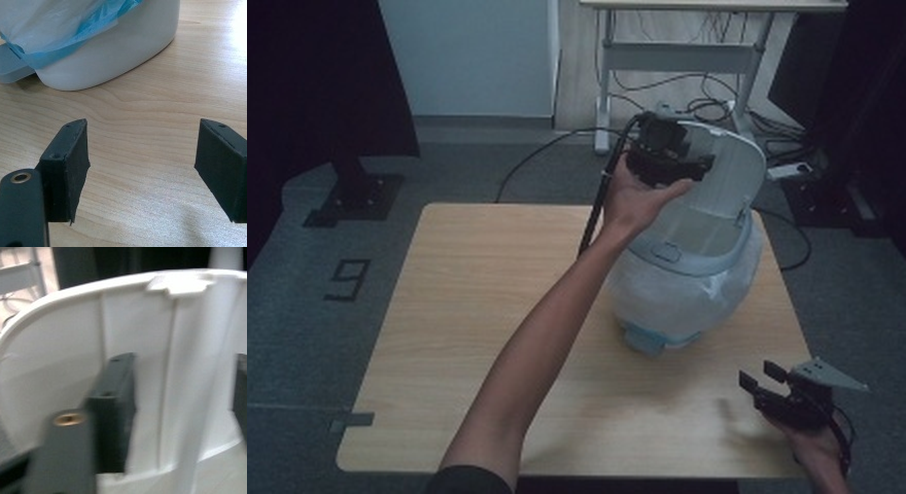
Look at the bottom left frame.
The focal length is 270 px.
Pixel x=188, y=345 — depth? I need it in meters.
0.138 meters, roughly.
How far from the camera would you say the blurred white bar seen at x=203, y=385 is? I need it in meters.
That's 0.160 meters.
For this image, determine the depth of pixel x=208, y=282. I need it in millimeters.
Around 116 millimeters.
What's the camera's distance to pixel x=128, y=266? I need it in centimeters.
Roughly 136.1 centimeters from the viewpoint.
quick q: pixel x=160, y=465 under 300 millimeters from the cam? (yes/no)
yes
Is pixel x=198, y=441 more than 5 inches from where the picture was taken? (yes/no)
yes
